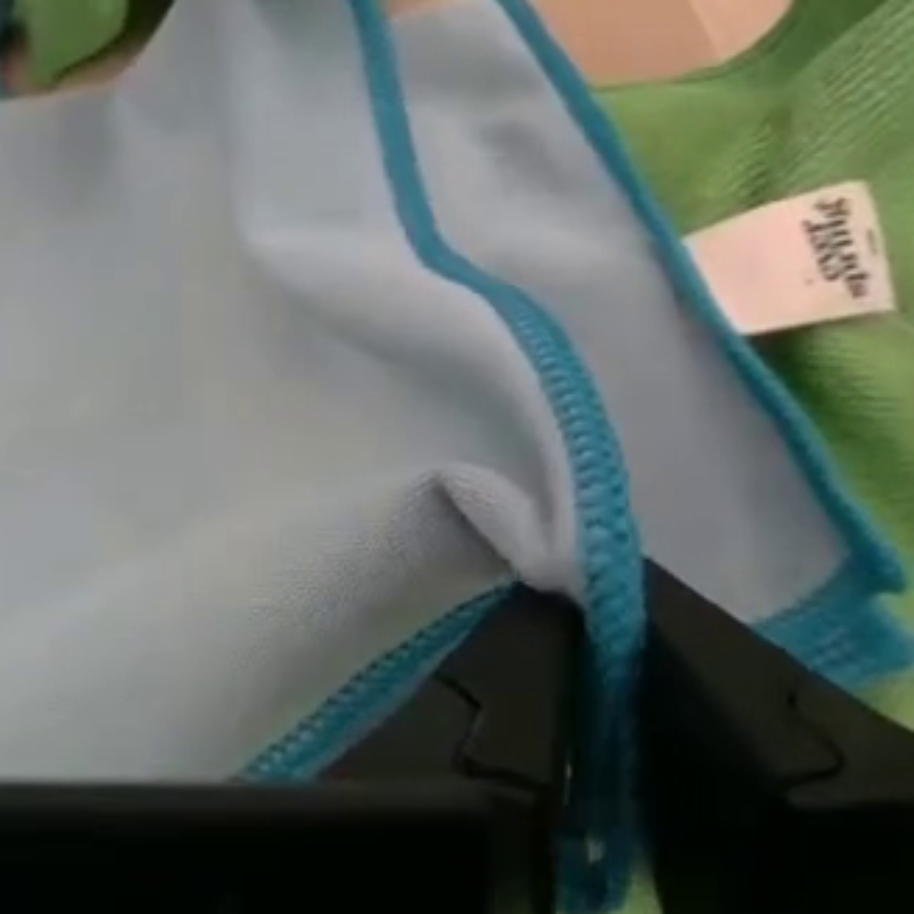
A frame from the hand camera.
### How much does the white tag near [795, 269] measure along its longest side? Use inches.
~1.2 inches

### Taking depth into account, what's the distance between the light blue microfiber towel near [255, 403] and the white tag near [795, 269]? Use inches.
~3.9 inches

### In this picture, how far from the camera is the light blue microfiber towel near [255, 403]? Use inches.
~6.7 inches

